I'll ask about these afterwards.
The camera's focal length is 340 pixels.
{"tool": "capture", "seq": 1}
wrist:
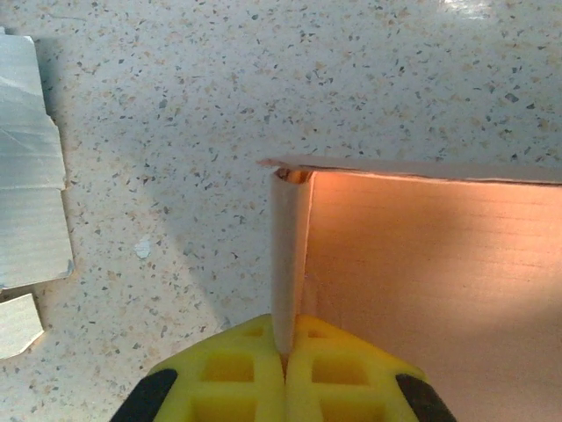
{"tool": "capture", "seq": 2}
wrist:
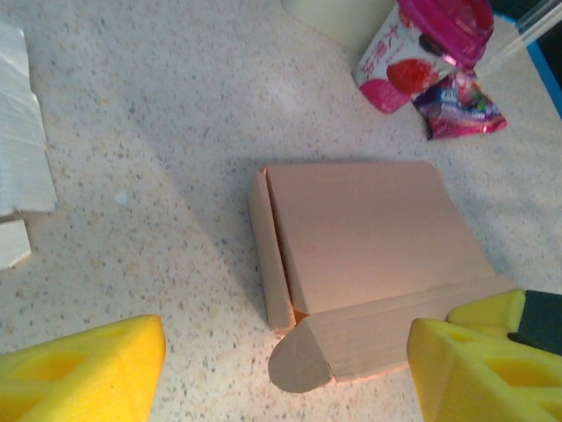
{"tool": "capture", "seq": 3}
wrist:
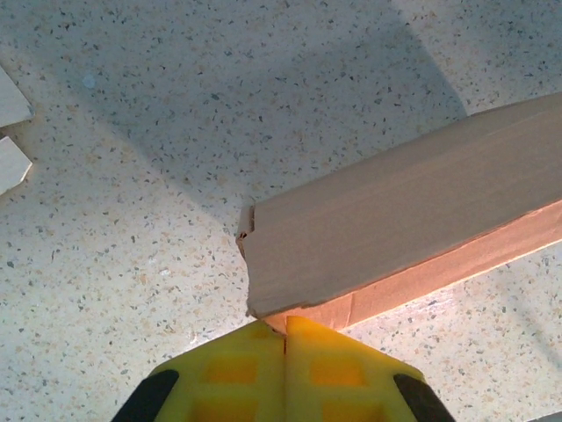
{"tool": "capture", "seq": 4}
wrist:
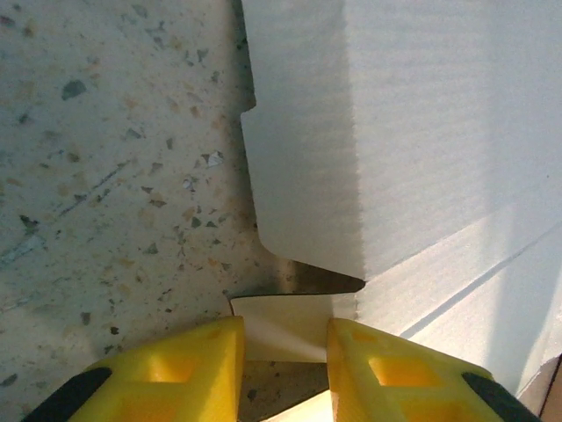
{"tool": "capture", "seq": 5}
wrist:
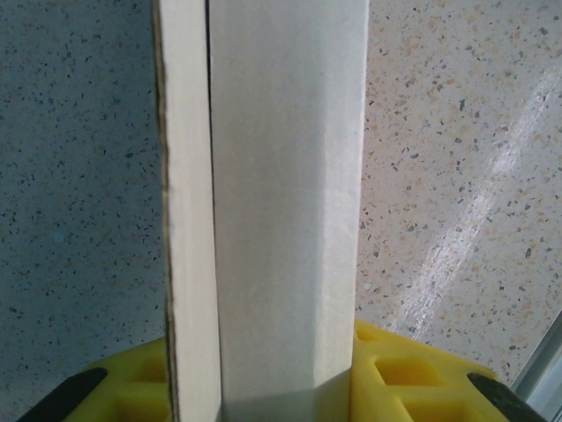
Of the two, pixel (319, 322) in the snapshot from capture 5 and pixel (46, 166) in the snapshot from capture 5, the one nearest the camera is pixel (319, 322) in the snapshot from capture 5.
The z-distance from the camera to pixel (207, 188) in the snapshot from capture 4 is 8 cm.
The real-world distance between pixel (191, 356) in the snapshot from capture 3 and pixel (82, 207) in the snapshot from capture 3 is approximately 17 cm.
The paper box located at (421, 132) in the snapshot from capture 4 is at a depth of 9 cm.
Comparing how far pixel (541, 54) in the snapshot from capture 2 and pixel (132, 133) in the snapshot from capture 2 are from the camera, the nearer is pixel (132, 133) in the snapshot from capture 2.
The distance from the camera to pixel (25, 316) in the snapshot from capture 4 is 7 cm.
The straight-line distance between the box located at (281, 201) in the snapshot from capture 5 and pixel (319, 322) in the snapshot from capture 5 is 2 cm.
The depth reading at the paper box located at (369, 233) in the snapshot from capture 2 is 22 cm.
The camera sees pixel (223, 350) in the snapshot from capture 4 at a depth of 7 cm.
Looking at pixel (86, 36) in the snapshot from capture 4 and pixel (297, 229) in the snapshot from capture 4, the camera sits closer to pixel (86, 36) in the snapshot from capture 4.
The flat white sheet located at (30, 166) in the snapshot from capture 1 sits 16 cm from the camera.
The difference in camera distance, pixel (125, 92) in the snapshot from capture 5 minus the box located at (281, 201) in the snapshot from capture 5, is 14 cm.
